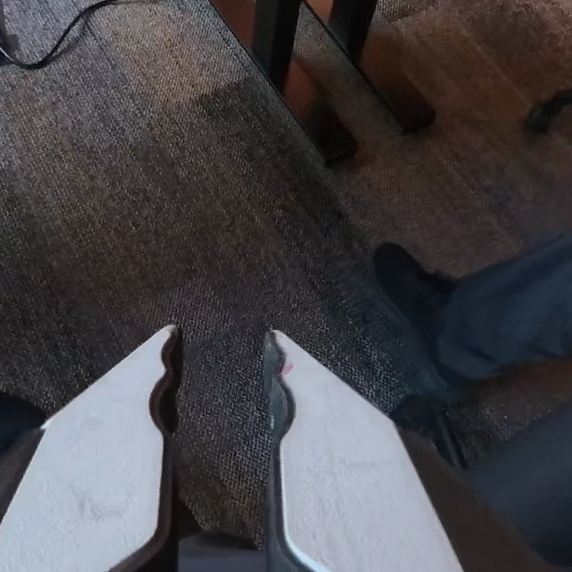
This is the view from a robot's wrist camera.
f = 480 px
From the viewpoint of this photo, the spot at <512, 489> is 0.312 m away.
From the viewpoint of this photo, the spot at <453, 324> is 0.733 m away.
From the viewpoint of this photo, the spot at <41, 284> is 0.819 m away.
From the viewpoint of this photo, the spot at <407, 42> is 1.249 m away.
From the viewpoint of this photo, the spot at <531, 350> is 0.588 m away.
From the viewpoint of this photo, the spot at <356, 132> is 1.099 m away.
